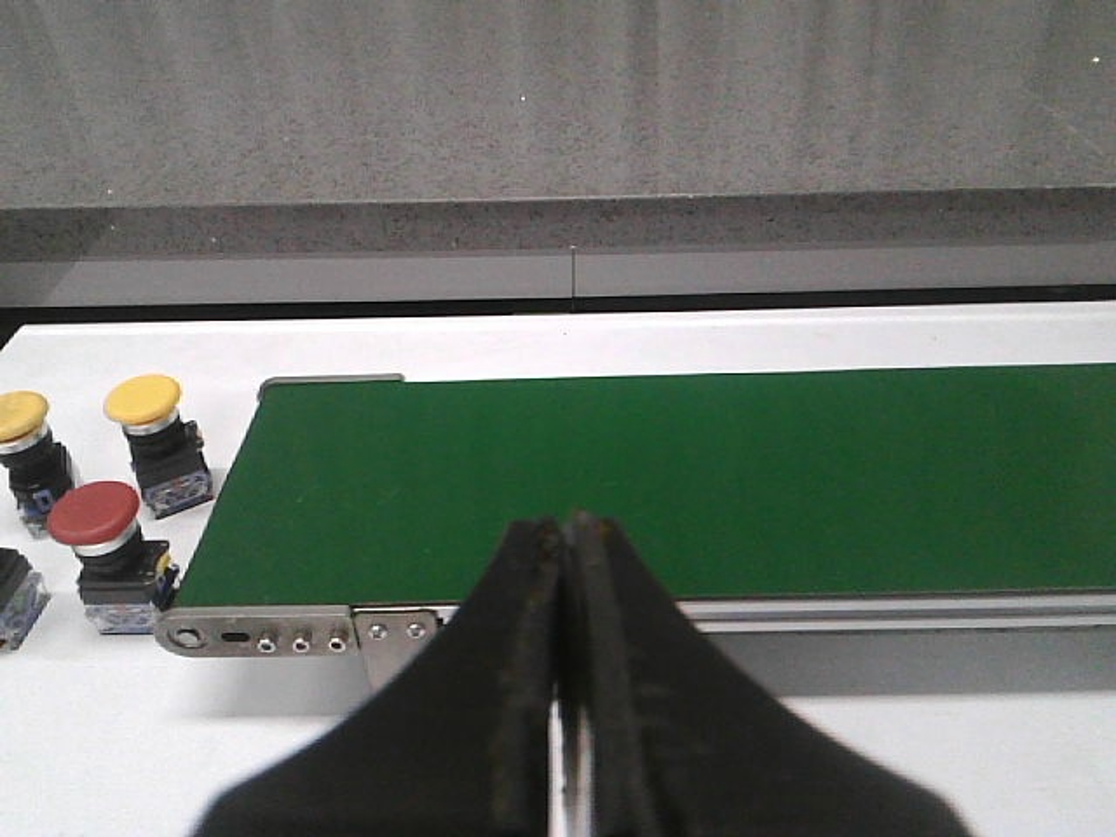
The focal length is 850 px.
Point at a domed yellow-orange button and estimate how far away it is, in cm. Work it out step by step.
Location: (145, 400)
Edges: (107, 400), (178, 400)
Size in the image = 178 − 107 = 71 px
True size ≈ 3.6 cm
Distance = focal length × true size / size in the image = 850 × 3.6 / 71 = 43.1 cm
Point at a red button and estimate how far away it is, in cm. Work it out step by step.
Location: (95, 513)
Edges: (49, 513), (136, 513)
Size in the image = 136 − 49 = 87 px
True size ≈ 3.8 cm
Distance = focal length × true size / size in the image = 850 × 3.8 / 87 = 37.1 cm
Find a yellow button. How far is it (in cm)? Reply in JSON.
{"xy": [25, 408], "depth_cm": 44.7}
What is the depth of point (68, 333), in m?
0.635
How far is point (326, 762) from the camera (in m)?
0.064
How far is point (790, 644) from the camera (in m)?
0.412
